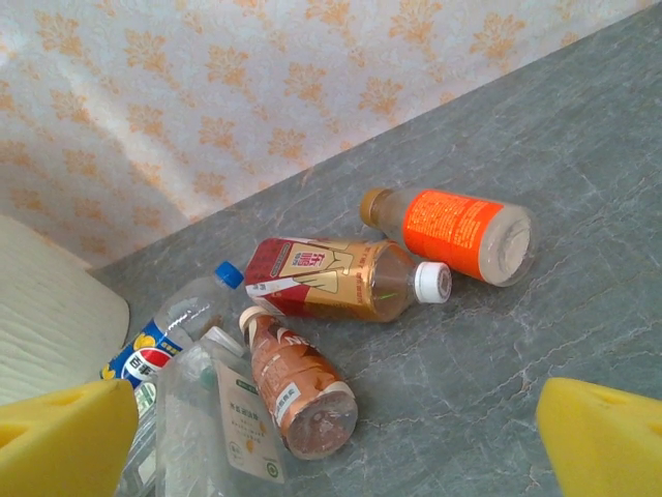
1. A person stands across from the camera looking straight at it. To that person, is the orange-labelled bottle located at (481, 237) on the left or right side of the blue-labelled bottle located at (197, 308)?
left
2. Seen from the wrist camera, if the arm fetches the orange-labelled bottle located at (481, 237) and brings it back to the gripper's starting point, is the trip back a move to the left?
yes
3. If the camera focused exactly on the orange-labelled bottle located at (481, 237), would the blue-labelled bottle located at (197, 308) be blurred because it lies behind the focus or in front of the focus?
behind the focus
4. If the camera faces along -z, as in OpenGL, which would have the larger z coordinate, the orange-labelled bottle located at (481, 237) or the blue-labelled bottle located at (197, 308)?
the orange-labelled bottle
